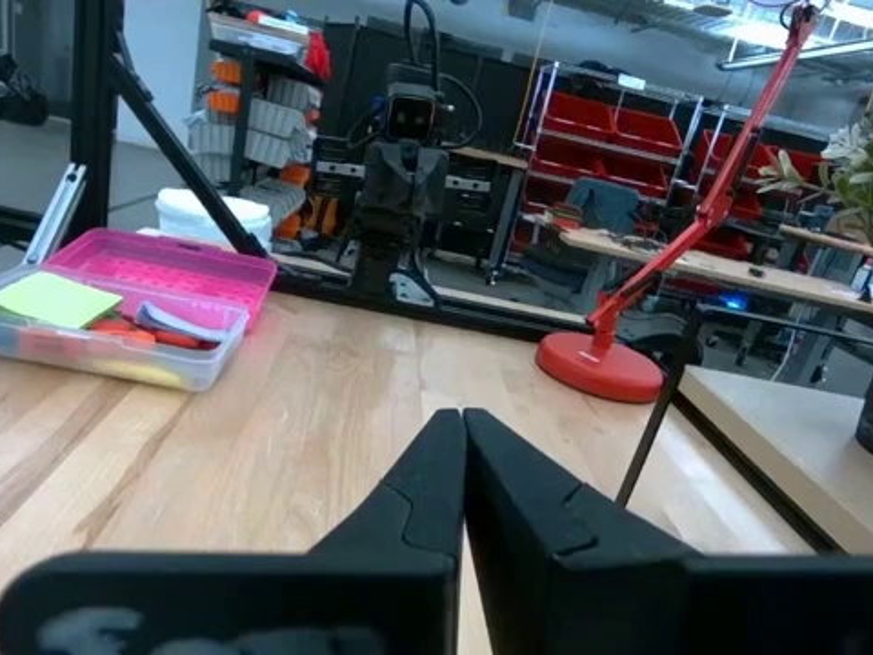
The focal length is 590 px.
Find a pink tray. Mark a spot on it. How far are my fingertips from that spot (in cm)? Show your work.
Where the fingertips would meet: at (456, 432), depth ≈ 10.9 cm
Pink tray: at (162, 262), depth ≈ 67.0 cm
Ahead = object depth − fingertip depth = 67.0 − 10.9 = 56.1 cm
Right of the fingertips ≈ -28.1 cm
Down from the fingertips ≈ -9.7 cm
Total distance = √(ahead² + right² + down²) = √(56.1² + (-28.1)² + (-9.7)²) = 63.5 cm
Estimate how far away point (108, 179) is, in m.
0.71
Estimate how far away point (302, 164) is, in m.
3.11
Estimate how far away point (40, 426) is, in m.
0.39
